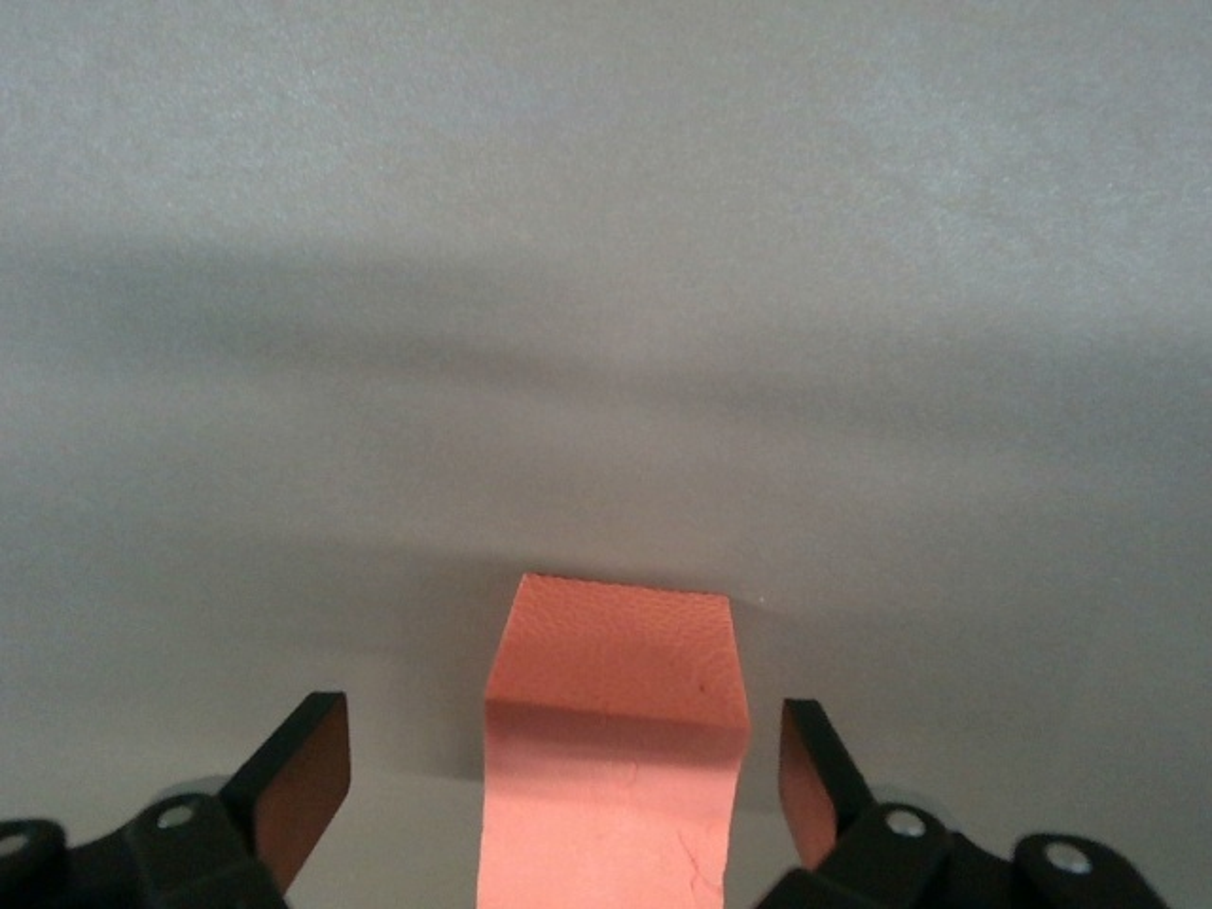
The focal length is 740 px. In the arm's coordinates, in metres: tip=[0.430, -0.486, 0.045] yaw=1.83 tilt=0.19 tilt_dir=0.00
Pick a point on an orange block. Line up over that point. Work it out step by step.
Orange block: pixel (610, 743)
Spot straight below the gripper: (565, 740)
Gap right in the picture ≈ 0.010 m
Gap up in the picture ≈ 0.006 m
Picture right, in the arm's axes = (cos(yaw), sin(yaw)) = (cos(1.83), sin(1.83)) = (-0.256, 0.967)
Picture up, in the arm's axes = (-sin(yaw), cos(yaw)) = (-0.967, -0.256)
Move = gap right × picture right + gap up × picture up = 0.010 × (-0.256, 0.967) + 0.006 × (-0.967, -0.256) = (-0.008, 0.008) m
Goal = tip + move = (0.430, -0.486) + (-0.008, 0.008) = (0.422, -0.478) m
Length of the move = √((-0.008)² + 0.008²) = 0.011 m
Lined up before moving (within 0.02 m)? 0.011 < 0.02, so yes
